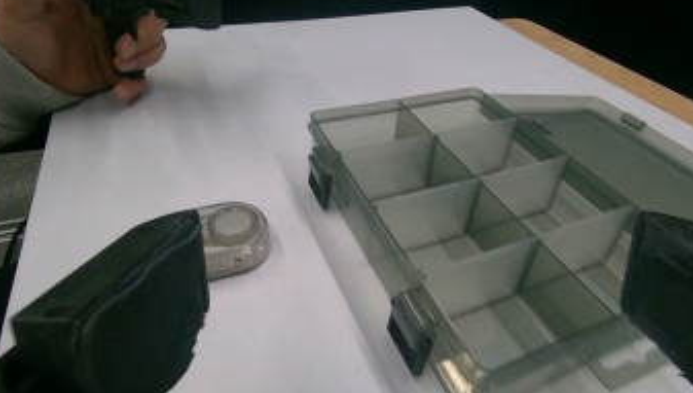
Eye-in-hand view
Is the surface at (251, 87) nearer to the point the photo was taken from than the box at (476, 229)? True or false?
false

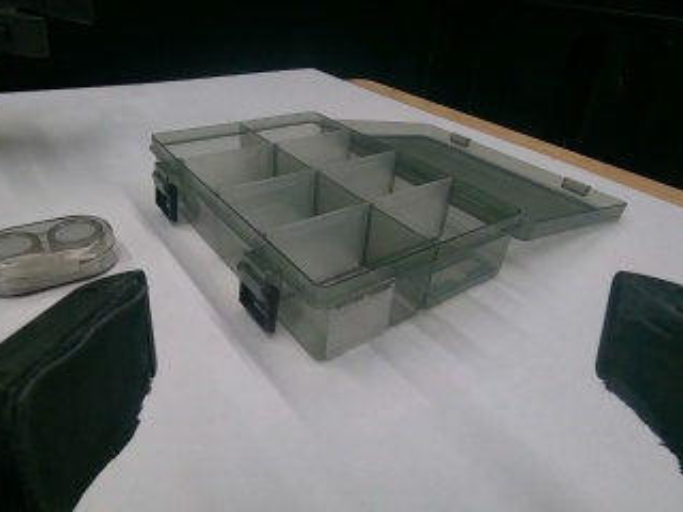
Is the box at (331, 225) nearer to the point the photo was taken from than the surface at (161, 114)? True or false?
true

